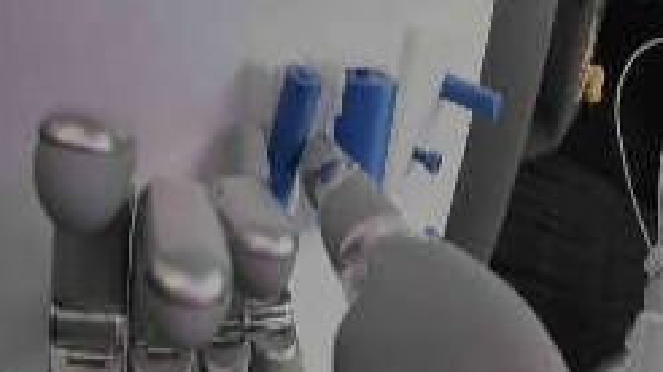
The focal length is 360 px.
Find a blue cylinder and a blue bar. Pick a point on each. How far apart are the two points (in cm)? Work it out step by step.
Blue cylinder: pixel (362, 128), depth ≈ 15.5 cm
Blue bar: pixel (489, 103), depth ≈ 22.1 cm
Difference across the image ≈ 10.4 cm
Depth difference = 22.1 − 15.5 = 6.6 cm
Straight-line distance = √(difference across the image² + depth difference²) = √(10.4² + 6.6²) = 12.3 cm
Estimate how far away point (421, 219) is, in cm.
31.8
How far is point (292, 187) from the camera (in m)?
0.154
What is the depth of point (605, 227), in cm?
198.4
